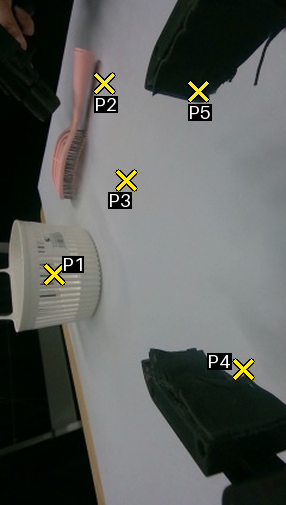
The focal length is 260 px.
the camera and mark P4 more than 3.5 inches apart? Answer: yes
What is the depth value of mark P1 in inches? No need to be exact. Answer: 13 inches
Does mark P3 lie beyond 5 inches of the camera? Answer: yes
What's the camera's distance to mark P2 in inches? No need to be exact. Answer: 14 inches
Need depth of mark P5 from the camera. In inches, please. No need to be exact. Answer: 3 inches
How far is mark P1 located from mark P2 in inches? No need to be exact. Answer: 11 inches
